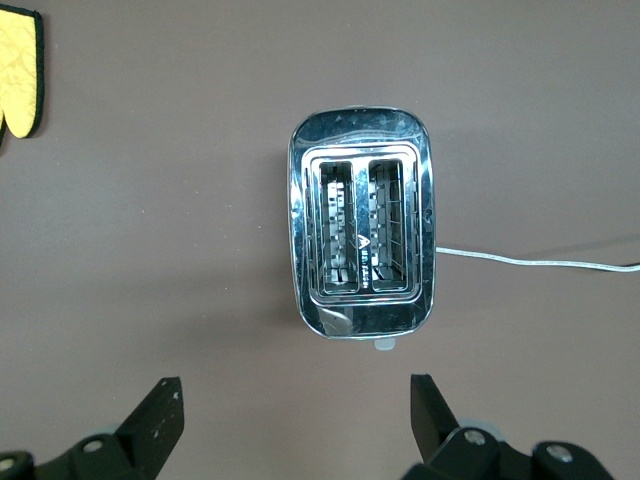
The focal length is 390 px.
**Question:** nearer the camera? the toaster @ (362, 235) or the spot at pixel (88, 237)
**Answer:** The toaster @ (362, 235)

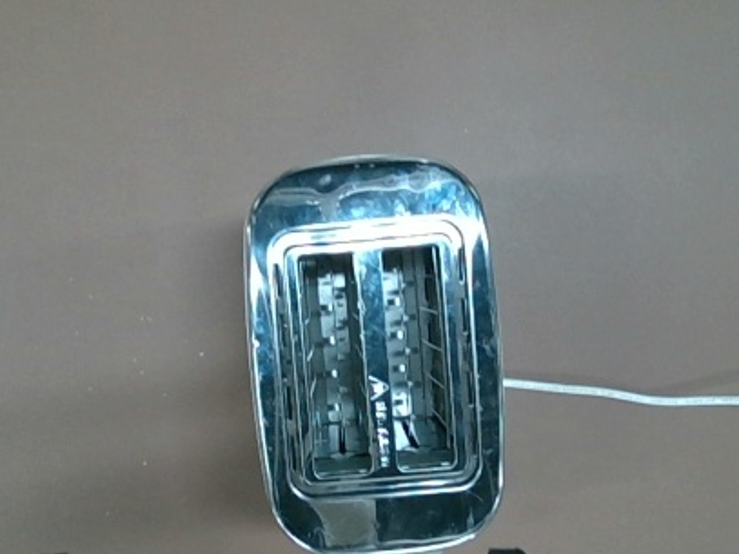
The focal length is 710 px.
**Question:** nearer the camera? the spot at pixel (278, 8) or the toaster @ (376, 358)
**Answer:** The toaster @ (376, 358)

